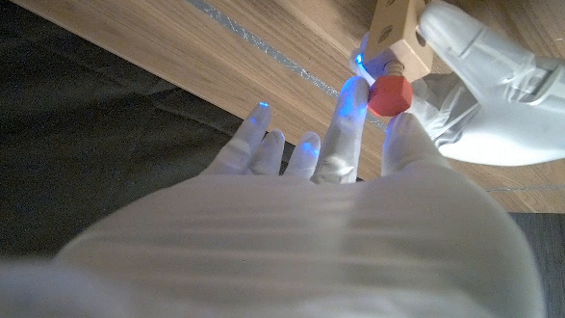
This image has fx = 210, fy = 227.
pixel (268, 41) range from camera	33.0cm
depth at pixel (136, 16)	36.0cm
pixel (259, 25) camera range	31.1cm
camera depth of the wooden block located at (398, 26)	11.2cm
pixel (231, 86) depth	45.6cm
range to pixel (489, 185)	54.5cm
